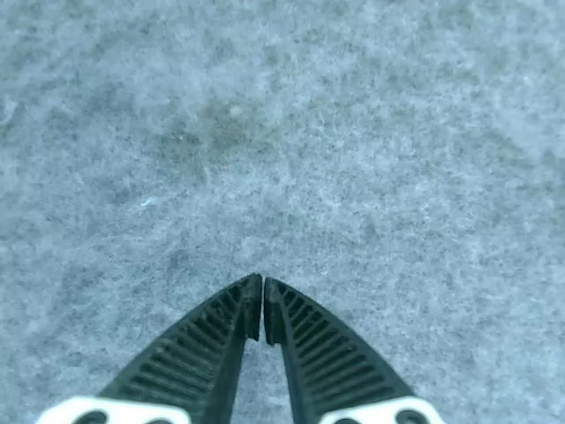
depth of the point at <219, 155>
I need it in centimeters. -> 14.6
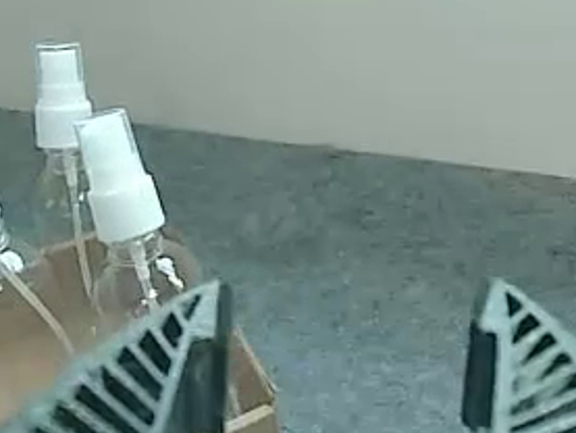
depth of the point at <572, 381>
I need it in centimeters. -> 10.5
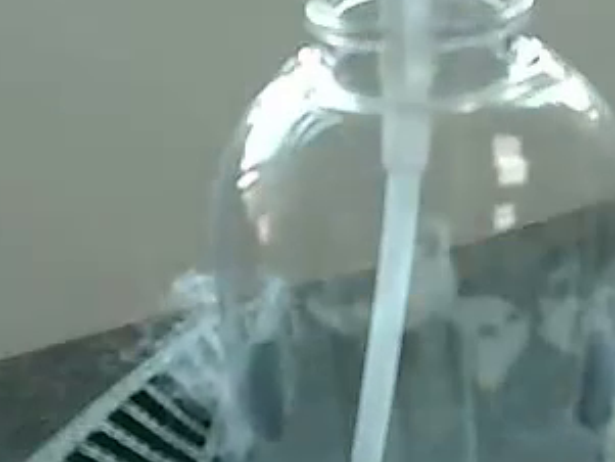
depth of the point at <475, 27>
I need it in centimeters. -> 9.5
